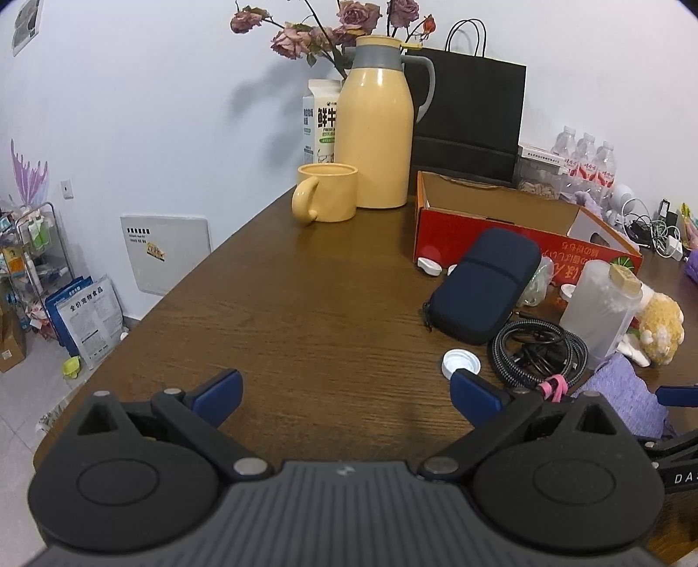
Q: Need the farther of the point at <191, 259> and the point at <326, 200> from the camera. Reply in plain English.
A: the point at <191, 259>
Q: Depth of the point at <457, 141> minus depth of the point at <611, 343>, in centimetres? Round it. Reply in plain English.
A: About 38 centimetres further away.
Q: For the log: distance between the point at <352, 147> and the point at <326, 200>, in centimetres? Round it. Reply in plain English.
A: Close to 12 centimetres.
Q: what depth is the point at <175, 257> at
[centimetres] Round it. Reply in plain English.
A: About 103 centimetres from the camera.
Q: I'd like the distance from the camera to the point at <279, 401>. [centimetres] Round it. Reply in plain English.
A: Roughly 21 centimetres.
